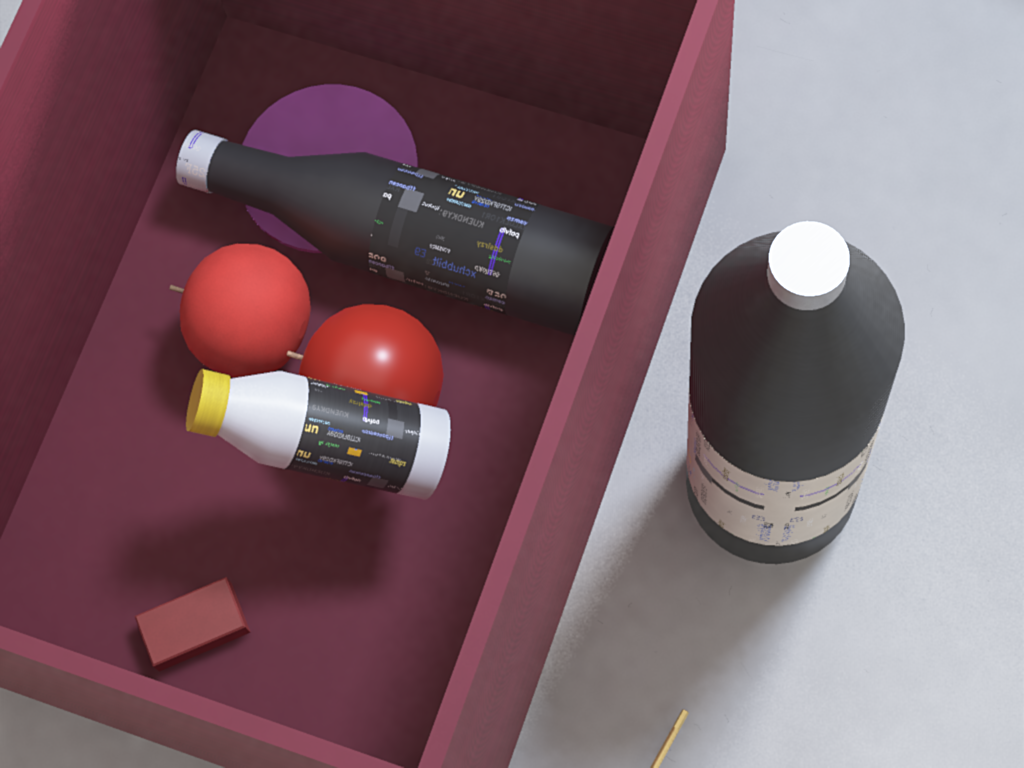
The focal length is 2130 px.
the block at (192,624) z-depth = 42 inches
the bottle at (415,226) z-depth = 43 inches
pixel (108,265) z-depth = 45 inches
